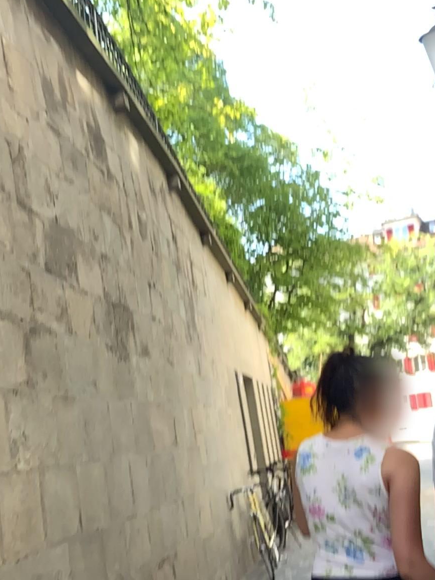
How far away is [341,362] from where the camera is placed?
2.36 metres

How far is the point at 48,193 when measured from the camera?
14.5 feet

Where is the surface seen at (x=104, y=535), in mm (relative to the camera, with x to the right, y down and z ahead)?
(-609, 1323, 4318)

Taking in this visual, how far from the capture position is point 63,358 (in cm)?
419

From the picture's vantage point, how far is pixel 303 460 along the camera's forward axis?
2.33 metres

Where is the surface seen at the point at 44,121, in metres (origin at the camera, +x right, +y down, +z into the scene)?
(-0.98, -0.95, 4.65)

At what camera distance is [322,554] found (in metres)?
2.26

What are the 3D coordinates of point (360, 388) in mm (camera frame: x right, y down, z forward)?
(408, 283, 2304)

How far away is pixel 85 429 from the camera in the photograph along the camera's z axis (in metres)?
4.30

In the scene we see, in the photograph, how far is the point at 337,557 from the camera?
7.32 ft

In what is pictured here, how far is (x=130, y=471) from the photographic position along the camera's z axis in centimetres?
491

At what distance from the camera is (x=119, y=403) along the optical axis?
4.96 meters
